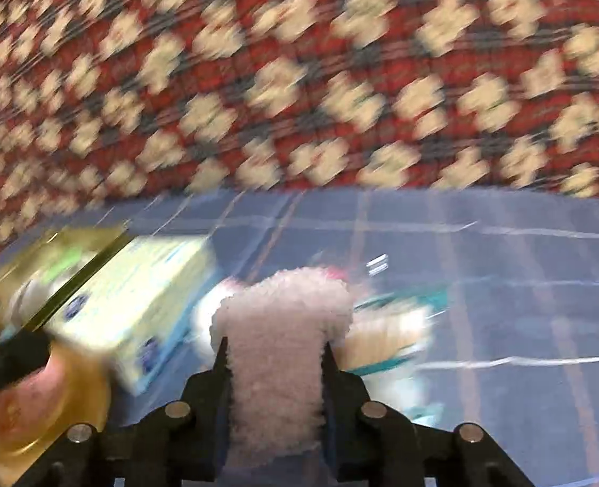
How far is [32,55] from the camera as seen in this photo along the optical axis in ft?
1.233

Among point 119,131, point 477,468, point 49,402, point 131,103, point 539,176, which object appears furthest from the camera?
point 119,131

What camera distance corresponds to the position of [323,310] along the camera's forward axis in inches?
4.08

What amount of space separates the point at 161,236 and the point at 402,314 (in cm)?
34.0

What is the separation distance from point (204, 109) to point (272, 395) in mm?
428

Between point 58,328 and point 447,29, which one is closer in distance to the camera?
point 58,328

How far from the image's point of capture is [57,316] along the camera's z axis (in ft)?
0.656

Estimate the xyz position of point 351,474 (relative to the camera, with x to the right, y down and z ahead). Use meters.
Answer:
(0.013, 0.053, 0.062)

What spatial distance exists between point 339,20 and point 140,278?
0.360 meters

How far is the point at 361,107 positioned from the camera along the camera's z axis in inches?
15.63

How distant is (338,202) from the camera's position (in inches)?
16.51

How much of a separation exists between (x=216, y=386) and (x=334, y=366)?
3.5 centimetres

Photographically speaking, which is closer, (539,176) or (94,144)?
(539,176)

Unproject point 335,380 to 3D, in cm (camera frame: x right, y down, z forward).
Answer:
(1.1, 3.9, 8.8)

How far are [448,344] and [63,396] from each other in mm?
248

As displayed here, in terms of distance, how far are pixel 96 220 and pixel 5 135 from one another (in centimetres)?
35.8

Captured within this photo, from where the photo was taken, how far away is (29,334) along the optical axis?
0.096 metres

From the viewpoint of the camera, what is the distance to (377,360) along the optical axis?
0.162m

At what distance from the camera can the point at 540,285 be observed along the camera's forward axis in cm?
23.4

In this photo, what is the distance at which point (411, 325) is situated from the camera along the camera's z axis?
0.562ft

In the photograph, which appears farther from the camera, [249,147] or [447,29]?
[249,147]

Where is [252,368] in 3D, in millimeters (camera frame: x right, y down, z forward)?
(-13, 37, 90)

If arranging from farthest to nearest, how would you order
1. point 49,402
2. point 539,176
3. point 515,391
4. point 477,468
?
point 539,176
point 515,391
point 49,402
point 477,468
